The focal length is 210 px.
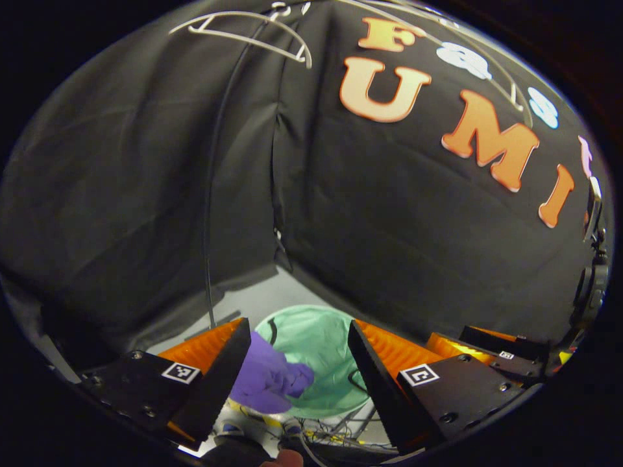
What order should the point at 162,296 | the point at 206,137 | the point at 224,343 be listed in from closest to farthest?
the point at 224,343
the point at 206,137
the point at 162,296

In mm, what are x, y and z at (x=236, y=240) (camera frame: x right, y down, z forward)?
(-334, 37, 883)

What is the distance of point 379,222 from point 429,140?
0.409 m

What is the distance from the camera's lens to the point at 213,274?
0.837 metres

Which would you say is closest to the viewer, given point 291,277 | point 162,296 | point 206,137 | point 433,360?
point 433,360

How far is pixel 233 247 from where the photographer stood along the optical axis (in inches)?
34.88

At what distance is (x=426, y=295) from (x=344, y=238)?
0.492 metres

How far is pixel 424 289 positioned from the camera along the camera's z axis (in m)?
0.797

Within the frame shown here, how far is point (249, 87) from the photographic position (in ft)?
1.854

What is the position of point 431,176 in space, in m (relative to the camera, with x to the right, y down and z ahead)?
(0.414, -0.221, 0.603)

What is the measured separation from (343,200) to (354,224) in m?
0.123

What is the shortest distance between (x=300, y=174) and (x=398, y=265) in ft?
2.033

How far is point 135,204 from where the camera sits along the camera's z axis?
16.39 inches

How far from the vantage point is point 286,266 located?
113.1 centimetres

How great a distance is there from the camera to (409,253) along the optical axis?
30.39 inches

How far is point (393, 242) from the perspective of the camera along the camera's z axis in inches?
31.18

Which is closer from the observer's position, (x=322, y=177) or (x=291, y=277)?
(x=322, y=177)

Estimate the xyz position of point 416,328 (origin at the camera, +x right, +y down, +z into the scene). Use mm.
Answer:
(567, 572, 900)

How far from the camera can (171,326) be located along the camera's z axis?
2.202 feet

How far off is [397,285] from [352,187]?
528mm

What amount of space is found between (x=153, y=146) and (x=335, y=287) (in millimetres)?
1053

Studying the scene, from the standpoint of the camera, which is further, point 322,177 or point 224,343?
point 322,177

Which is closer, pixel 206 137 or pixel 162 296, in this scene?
pixel 206 137
